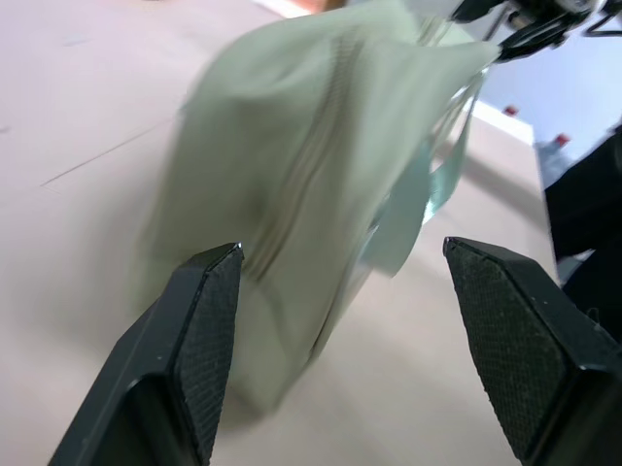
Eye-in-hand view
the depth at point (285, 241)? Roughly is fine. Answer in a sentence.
Point (285, 241) sits 11 cm from the camera.

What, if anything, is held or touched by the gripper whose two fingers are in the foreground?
The foreground gripper is open and does not appear to be holding anything.

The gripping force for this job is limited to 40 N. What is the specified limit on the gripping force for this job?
40 N

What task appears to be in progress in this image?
A pale green fabric item with a zipper appears to be being handled on a tabletop.

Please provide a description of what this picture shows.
The picture shows a pale green fabric item with a zipper and a strap on a light-coloured surface, seen between two dark gripper fingers, with another dark mechanical device at the upper right.

